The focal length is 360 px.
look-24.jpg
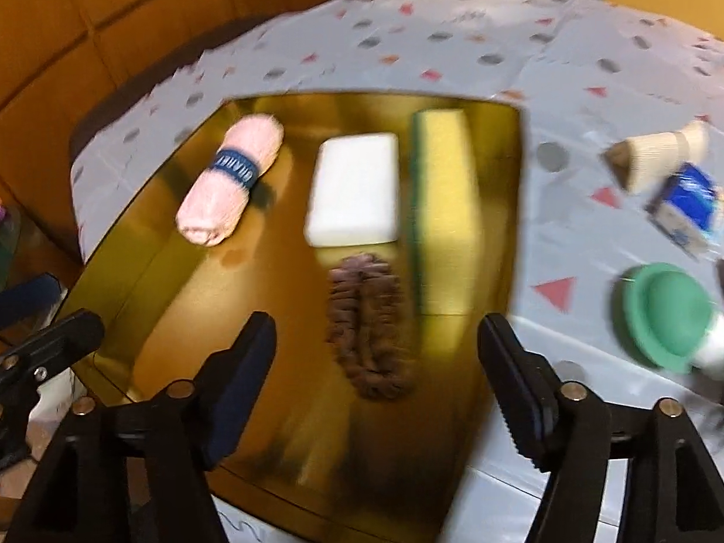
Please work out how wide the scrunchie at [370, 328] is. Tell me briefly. It measures about 1.5 in.
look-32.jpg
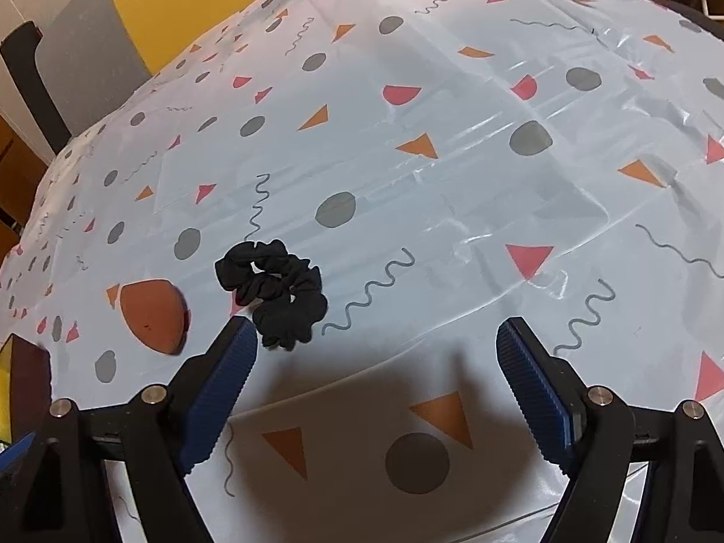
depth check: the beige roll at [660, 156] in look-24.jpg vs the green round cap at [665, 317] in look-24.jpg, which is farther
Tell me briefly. The beige roll is more distant.
